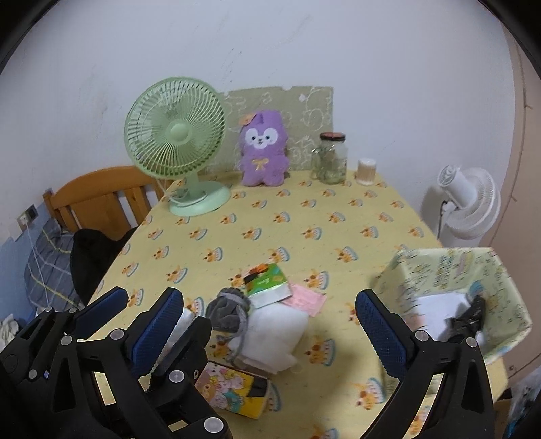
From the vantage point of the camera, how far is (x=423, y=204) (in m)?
0.707

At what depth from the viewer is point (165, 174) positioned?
1.255 feet

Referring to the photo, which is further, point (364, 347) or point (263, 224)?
point (263, 224)

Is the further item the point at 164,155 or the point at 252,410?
the point at 164,155

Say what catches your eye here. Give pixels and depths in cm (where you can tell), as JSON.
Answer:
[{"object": "glass jar", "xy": [331, 156]}, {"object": "green desk fan", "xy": [176, 134], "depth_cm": 32.9}, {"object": "purple plush", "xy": [264, 152], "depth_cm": 52.9}, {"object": "white fan", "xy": [468, 202]}, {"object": "fabric storage box", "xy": [449, 270]}, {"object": "green tissue pack", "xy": [266, 284], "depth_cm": 25.5}]

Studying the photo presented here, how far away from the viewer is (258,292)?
0.814 ft

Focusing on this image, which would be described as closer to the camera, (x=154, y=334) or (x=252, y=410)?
(x=154, y=334)

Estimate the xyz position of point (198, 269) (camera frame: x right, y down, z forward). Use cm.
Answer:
(-12.0, 6.5, 34.2)

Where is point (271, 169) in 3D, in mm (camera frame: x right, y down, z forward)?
(6, -167, 545)

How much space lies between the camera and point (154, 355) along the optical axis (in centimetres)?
6.8

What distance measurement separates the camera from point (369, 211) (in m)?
0.438

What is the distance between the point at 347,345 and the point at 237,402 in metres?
0.144

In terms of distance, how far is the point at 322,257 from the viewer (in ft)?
1.126

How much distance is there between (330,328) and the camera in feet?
0.779

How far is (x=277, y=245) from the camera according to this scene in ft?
1.231

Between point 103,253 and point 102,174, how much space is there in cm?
32.2

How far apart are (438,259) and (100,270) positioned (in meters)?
0.960

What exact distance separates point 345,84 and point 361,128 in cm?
15.3
